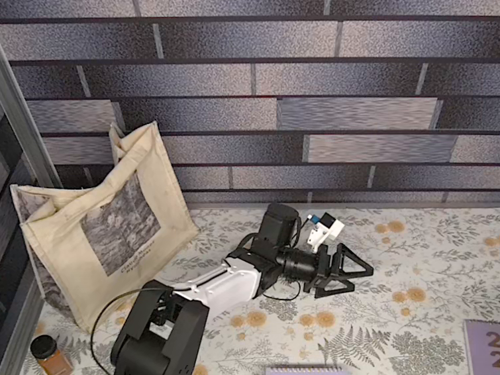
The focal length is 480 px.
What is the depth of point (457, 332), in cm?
101.1
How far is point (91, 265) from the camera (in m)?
0.951
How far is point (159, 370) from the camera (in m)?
0.587
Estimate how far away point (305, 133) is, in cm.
111.9
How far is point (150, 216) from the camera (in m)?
1.047
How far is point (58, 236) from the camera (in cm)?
85.6
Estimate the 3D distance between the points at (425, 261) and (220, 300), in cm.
62.2
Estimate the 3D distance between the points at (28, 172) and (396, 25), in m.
0.874
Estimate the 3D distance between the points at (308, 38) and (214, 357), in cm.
66.4
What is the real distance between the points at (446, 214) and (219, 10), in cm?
73.0
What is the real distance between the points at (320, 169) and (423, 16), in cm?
40.9
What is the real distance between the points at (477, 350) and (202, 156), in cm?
74.8
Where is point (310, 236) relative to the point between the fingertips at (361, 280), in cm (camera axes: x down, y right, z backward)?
-8.4, -9.6, -0.8
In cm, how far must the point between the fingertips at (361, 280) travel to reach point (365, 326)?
15.6
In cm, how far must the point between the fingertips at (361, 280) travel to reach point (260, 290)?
21.0
